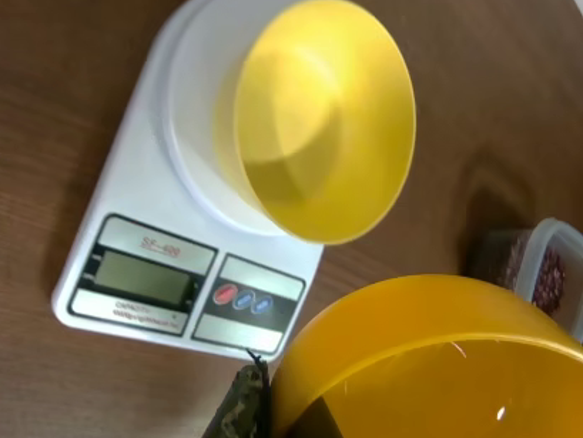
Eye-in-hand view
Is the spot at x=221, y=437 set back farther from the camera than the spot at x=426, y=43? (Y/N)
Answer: N
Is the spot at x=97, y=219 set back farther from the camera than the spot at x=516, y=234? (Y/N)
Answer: N
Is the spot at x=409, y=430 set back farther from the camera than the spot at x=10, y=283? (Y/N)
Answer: N
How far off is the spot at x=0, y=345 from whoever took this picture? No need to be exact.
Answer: The spot at x=0, y=345 is at a depth of 22 cm.
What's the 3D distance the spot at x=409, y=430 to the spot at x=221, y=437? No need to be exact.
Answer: The spot at x=409, y=430 and the spot at x=221, y=437 sit about 5 cm from each other.
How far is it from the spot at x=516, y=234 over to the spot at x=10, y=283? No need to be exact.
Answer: In the real scene, the spot at x=516, y=234 and the spot at x=10, y=283 are separated by 42 cm, point to point.
